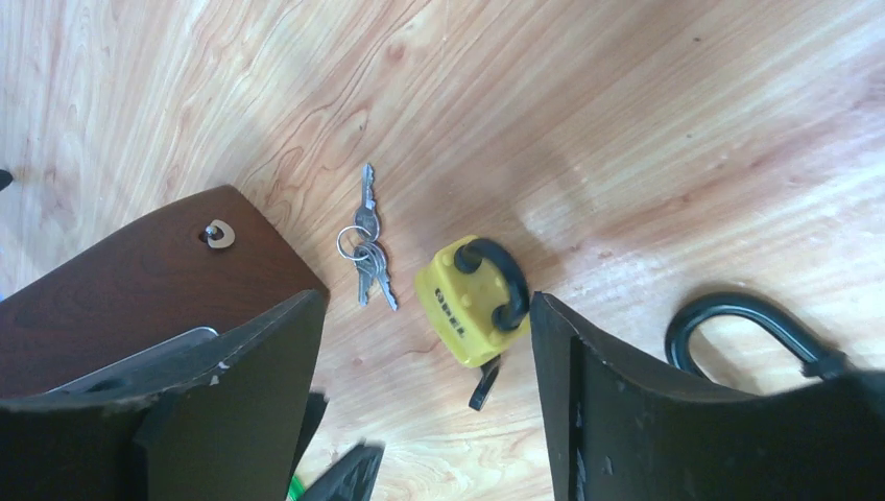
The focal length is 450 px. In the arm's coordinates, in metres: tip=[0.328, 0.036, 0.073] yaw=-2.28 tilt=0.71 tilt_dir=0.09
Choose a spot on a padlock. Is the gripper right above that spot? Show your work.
Padlock: at (471, 287)
Going straight down, the gripper lands at: (462, 270)
Error right in the picture ≈ 0.004 m
Error up in the picture ≈ -0.007 m
Picture right, in the arm's axes = (cos(yaw), sin(yaw)) = (cos(-2.28), sin(-2.28)) = (-0.651, -0.759)
Picture up, in the arm's axes = (-sin(yaw), cos(yaw)) = (0.759, -0.651)
Move = error right × picture right + error up × picture up = 0.004 × (-0.651, -0.759) + (-0.007) × (0.759, -0.651) = (-0.008, 0.002) m
Target = tip + move = (0.328, 0.036) + (-0.008, 0.002) = (0.320, 0.038) m
Length of the move = √((-0.008)² + 0.002²) = 0.008 m
Lined up (within 0.02 m)? 0.008 < 0.02, so yes
